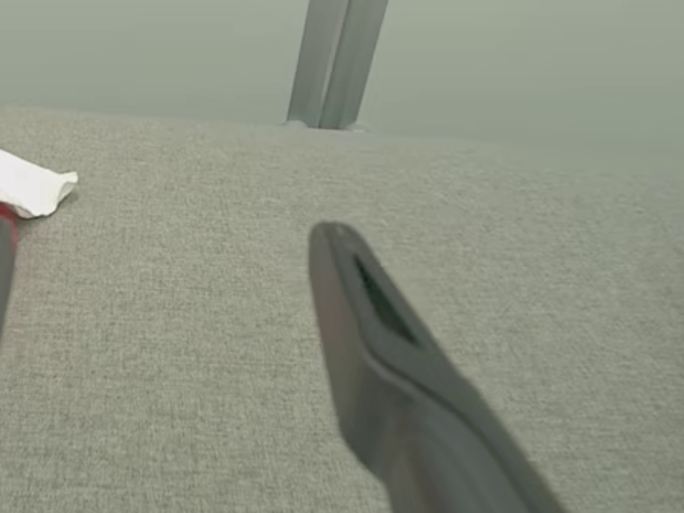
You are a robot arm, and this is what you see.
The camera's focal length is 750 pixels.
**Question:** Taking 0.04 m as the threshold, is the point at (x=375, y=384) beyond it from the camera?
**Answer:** Yes

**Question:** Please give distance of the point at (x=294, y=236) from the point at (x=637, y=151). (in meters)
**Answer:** 0.665 m

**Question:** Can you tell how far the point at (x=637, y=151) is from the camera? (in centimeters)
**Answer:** 91.7 cm

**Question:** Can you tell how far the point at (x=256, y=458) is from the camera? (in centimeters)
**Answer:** 24.5 cm

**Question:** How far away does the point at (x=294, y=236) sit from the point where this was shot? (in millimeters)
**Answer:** 353 mm

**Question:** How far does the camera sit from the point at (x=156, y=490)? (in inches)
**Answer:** 8.9 in

